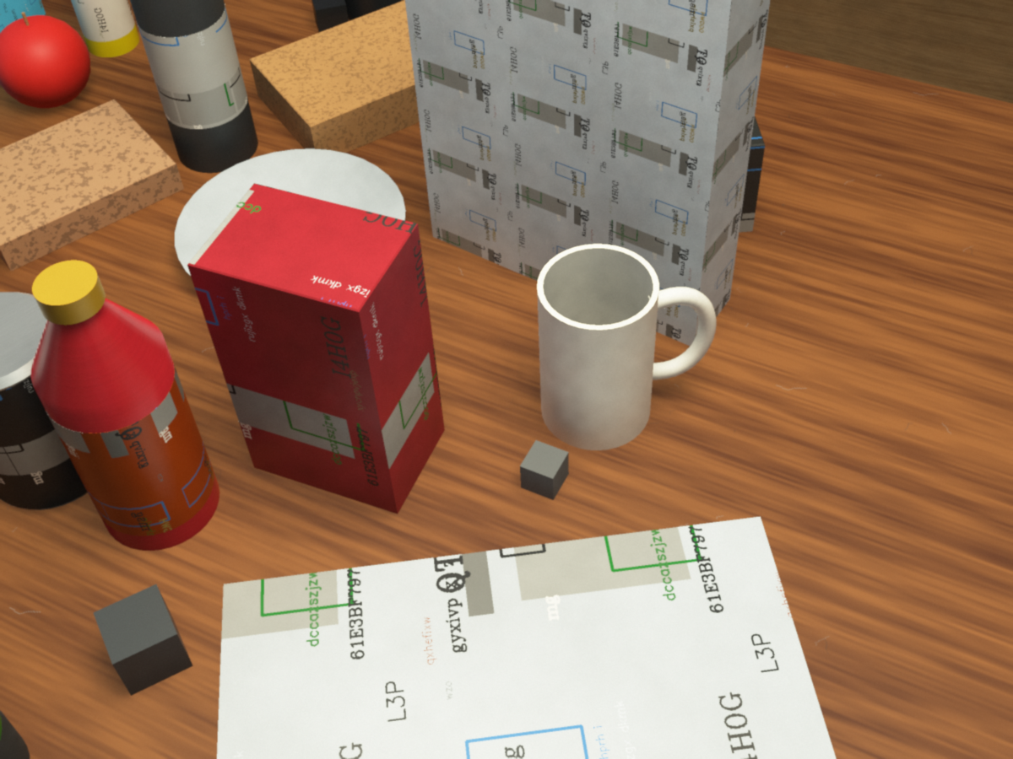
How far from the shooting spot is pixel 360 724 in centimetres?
60.6

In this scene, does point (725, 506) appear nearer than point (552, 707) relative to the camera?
No

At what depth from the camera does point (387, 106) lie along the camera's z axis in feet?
2.94

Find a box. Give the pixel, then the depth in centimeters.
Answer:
(343, 82), 90.3 centimeters

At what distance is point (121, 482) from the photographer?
0.63 meters

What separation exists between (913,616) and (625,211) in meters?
0.28

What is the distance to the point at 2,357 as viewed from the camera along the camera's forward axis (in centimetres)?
63.0

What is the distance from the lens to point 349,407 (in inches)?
24.69

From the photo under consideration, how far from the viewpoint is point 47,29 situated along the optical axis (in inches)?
36.07

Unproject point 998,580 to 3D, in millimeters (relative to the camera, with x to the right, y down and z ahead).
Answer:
(260, 106, 644)

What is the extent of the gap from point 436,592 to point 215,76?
40.8 centimetres

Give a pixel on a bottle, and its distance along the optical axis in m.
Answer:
(121, 412), 0.594 m

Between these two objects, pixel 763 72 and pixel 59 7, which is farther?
pixel 59 7

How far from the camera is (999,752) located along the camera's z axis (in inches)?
22.94

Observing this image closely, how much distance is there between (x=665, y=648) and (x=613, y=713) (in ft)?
0.15

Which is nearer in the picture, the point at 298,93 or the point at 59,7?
the point at 298,93

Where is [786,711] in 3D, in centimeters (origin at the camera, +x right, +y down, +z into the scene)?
(13.8, 16.4, 60.1)

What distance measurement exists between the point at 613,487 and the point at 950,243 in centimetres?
30.5

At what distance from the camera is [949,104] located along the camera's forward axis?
2.993 ft
